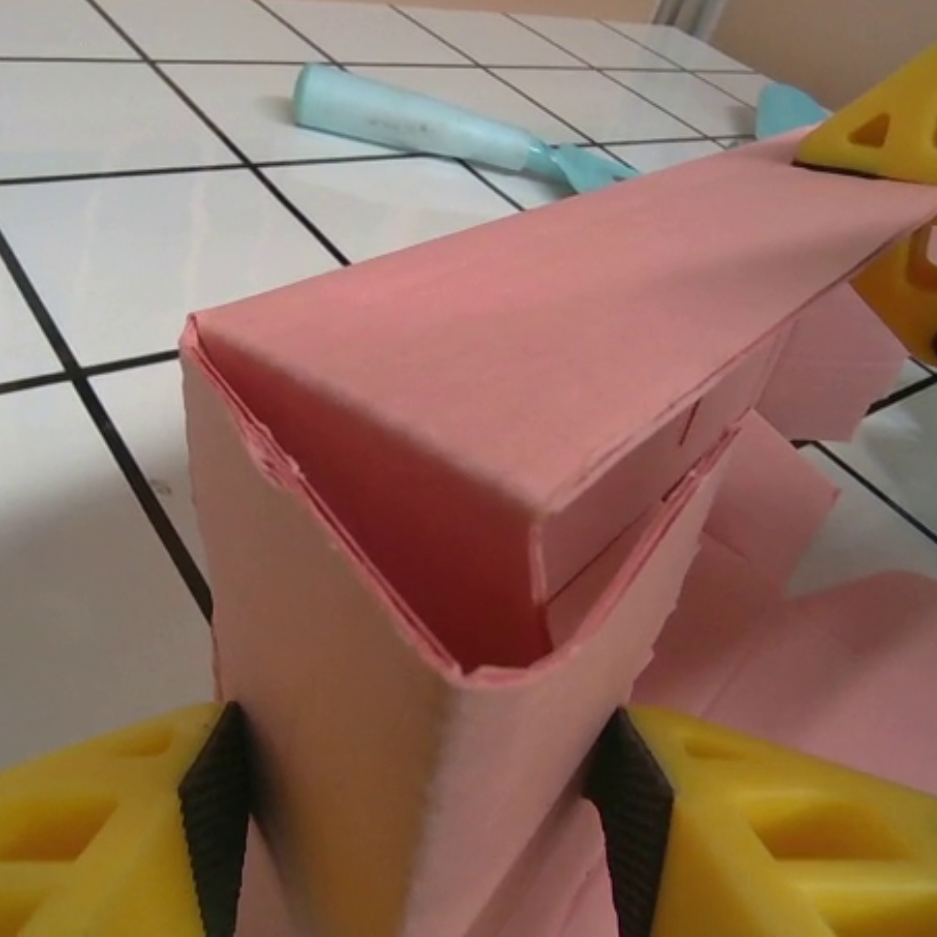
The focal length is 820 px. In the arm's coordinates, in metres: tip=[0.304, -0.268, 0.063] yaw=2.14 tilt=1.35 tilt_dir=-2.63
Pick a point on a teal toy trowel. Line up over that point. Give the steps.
Teal toy trowel: pixel (344, 104)
Where the gripper would land: (428, 743)
Offset right in the image ≈ -0.026 m
Offset up in the image ≈ 0.302 m
Image right, in the arm's axes = (cos(yaw), sin(yaw)) = (cos(2.14), sin(2.14)) = (-0.539, 0.842)
Image up, in the arm's axes = (-sin(yaw), cos(yaw)) = (-0.842, -0.539)
Move = offset right × image right + offset up × image up = -0.026 × (-0.539, 0.842) + 0.302 × (-0.842, -0.539) = (-0.240, -0.185) m
Goal = tip + move = (0.304, -0.268) + (-0.240, -0.185) = (0.064, -0.453) m
Length of the move = √((-0.240)² + (-0.185)²) = 0.303 m
Lined up already (within 0.02 m)? 0.303 ≥ 0.02, so no
